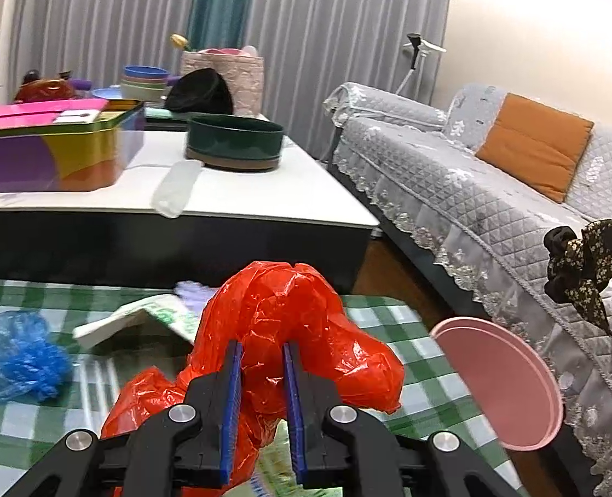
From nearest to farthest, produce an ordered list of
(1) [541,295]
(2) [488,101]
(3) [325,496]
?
(3) [325,496]
(1) [541,295]
(2) [488,101]

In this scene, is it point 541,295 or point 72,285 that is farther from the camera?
point 541,295

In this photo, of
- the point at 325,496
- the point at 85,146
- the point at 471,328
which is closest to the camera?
the point at 325,496

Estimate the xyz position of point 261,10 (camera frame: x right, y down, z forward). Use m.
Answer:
(-0.220, -1.477, 1.693)

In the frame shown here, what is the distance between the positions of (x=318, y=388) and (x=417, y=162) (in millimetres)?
1124

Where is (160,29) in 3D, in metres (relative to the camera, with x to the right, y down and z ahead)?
(-0.811, -1.330, 1.559)

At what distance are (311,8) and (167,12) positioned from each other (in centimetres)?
88.9

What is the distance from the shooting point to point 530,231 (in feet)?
2.19

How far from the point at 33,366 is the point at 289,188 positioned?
13.32 inches

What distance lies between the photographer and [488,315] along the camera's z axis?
0.77 m

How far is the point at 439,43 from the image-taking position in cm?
202.5

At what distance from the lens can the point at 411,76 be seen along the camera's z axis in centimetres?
201.2

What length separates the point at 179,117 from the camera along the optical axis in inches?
25.35

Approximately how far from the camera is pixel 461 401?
29.4 cm

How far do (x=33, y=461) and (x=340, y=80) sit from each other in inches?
92.38

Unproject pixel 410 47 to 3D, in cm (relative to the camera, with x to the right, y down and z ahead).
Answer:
(75.7, -137.6, 194.1)

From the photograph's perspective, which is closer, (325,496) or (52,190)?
(325,496)

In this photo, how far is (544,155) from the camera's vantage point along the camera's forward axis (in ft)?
3.62

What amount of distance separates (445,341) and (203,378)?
1.560 ft

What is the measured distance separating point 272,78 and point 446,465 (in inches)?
87.02

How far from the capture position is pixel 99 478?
0.175 feet

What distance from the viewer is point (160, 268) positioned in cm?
32.4
